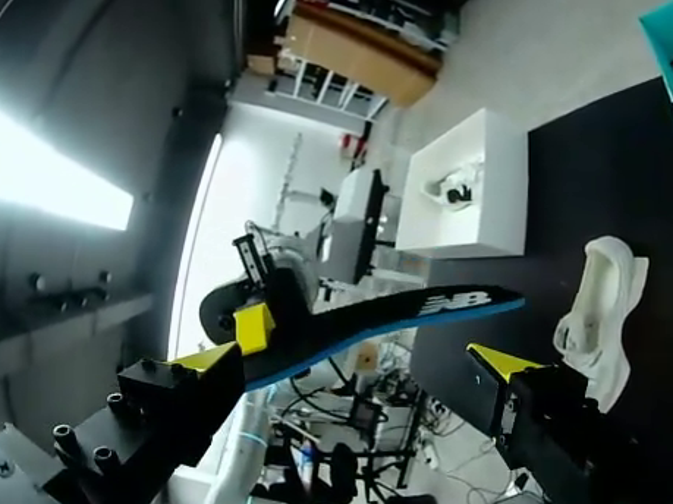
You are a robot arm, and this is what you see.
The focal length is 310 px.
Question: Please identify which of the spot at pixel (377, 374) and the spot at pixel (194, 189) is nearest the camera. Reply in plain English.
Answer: The spot at pixel (377, 374), I think.

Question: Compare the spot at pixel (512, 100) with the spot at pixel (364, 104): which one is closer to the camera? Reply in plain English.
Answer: That would be the spot at pixel (512, 100).

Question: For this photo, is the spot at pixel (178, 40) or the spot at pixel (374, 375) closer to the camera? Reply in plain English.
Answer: Pretty sure it's the spot at pixel (374, 375).

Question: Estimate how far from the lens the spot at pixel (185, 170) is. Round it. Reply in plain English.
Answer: Around 450cm.

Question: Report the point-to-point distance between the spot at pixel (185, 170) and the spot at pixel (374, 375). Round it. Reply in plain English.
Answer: About 415cm apart.

